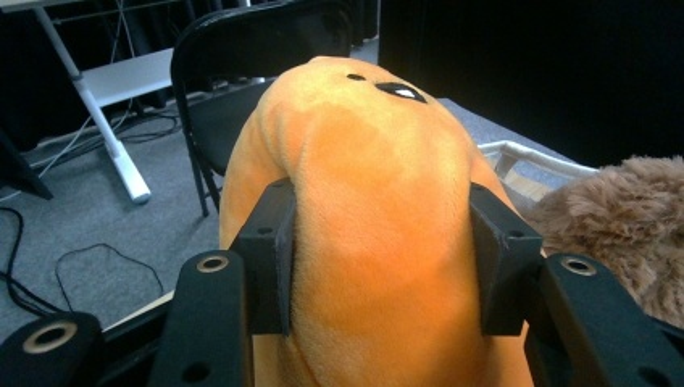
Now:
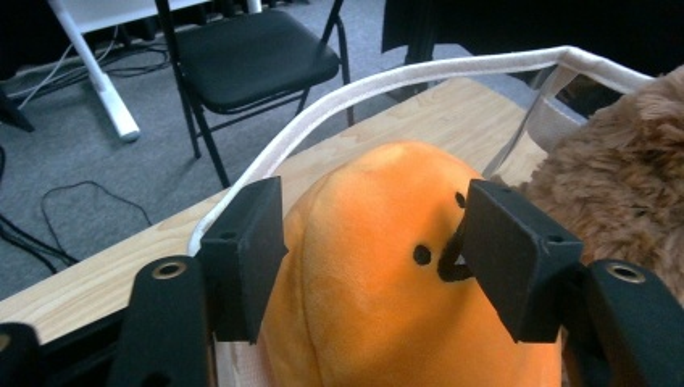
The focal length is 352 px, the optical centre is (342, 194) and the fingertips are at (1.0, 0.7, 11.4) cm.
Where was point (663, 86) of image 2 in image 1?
[584, 190]
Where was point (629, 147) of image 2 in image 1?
[567, 232]
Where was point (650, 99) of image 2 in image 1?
[576, 199]
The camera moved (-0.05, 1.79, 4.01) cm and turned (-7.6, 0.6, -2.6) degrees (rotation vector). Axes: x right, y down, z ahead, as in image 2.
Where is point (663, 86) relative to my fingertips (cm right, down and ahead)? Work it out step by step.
Match in image 1: (584, 190)
Lens distortion: small
With the camera's turn undone = (584, 190) rotated by (7.6, -0.6, 2.6) degrees = (582, 154)
Shift in x = 582 - 663 = -81 px
Pixels from centre = 582 - 342 = 240 px
Depth = (focal length * move right - pixels from centre * move ahead) / shift = (352 * (-0.05) - 240 * 4.01) / (-81) = (-17.6 - 962.4) / (-81) = -980 / (-81) = 12.1 cm
Right of the camera: about 11.2 cm
Down from the camera: about -3.8 cm
From the fingertips = (right, down, depth) - fingertips = (11.2, -3.8, 12.1) - (1.0, 0.7, 11.4) = (10.2, -4.5, 0.7) cm
Between the fingers? no
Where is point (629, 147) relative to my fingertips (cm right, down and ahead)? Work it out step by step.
Match in image 1: (567, 232)
Lens distortion: small
With the camera's turn undone = (567, 232) rotated by (7.6, -0.6, 2.6) degrees = (559, 195)
Shift in x = 559 - 629 = -70 px
Pixels from centre = 559 - 342 = 217 px
Depth = (focal length * move right - pixels from centre * move ahead) / shift = (352 * (-0.05) - 217 * 4.01) / (-70) = (-17.6 - 870.17) / (-70) = -887.77 / (-70) = 12.7 cm
Right of the camera = (x - centre x) * depth / focal length = (629 - 342) * 12.7 / 352 = 10.4 cm
Down from the camera = (y - centre y) * depth / focal length = (147 - 194) * 12.7 / 352 = -1.7 cm
From the fingertips = (right, down, depth) - fingertips = (10.4, -1.7, 12.7) - (1.0, 0.7, 11.4) = (9.4, -2.4, 1.3) cm
Between the fingers? no
